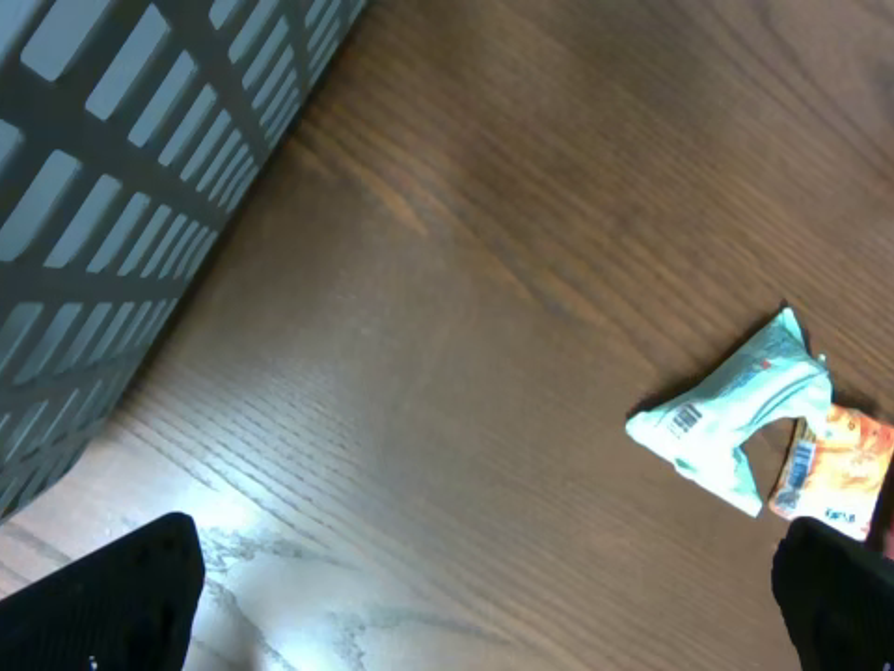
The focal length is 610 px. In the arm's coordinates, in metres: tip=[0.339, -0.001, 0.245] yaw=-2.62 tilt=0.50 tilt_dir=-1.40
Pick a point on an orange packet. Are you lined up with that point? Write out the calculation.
Orange packet: pixel (839, 463)
Spot straight below the gripper: (398, 398)
Gap right in the picture: about 0.260 m
Gap up in the picture: about -0.037 m
Picture right, in the arm's axes = (cos(yaw), sin(yaw)) = (cos(-2.62), sin(-2.62)) = (-0.867, -0.498)
Picture up, in the arm's axes = (-sin(yaw), cos(yaw)) = (0.498, -0.867)
Move = gap right * picture right + gap up * picture up = 0.260 * (-0.867, -0.498) + (-0.037) * (0.498, -0.867) = (-0.244, -0.097) m
New position = tip + move = (0.339, -0.001) + (-0.244, -0.097) = (0.095, -0.098) m
Distance to move = sqrt((-0.244)^2 + (-0.097)^2) = 0.263 m
Lined up (within 0.02 m)? 0.263 >= 0.02, so no
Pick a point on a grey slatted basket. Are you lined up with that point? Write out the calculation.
Grey slatted basket: pixel (30, 328)
Spot straight below the gripper: (398, 398)
Gap right in the picture: about -0.109 m
Gap up in the picture: about 0.035 m
Picture right, in the arm's axes = (cos(yaw), sin(yaw)) = (cos(-2.62), sin(-2.62)) = (-0.867, -0.498)
Picture up, in the arm's axes = (-sin(yaw), cos(yaw)) = (0.498, -0.867)
Move = gap right * picture right + gap up * picture up = -0.109 * (-0.867, -0.498) + 0.035 * (0.498, -0.867) = (0.112, 0.024) m
New position = tip + move = (0.339, -0.001) + (0.112, 0.024) = (0.451, 0.023) m
Distance to move = sqrt(0.112^2 + 0.024^2) = 0.115 m
Lined up (within 0.02 m)? 0.115 >= 0.02, so no
